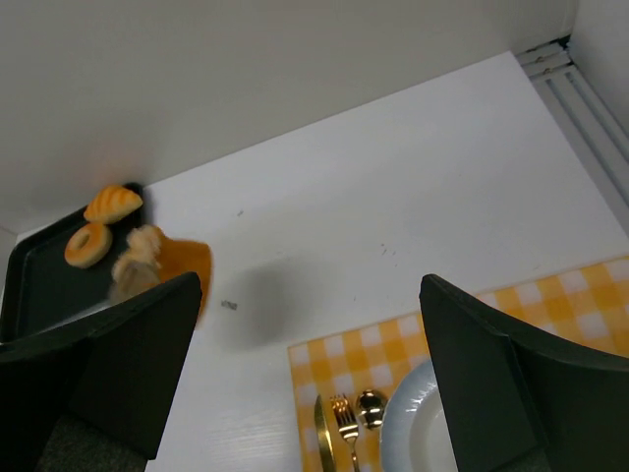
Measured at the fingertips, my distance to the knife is 40.4 centimeters.
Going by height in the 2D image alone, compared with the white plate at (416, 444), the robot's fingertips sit higher.
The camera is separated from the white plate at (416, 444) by 42.6 centimeters.
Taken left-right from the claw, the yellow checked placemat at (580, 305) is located 30.1 centimeters to the right.
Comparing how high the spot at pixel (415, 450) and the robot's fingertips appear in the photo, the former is lower.
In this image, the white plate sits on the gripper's right.
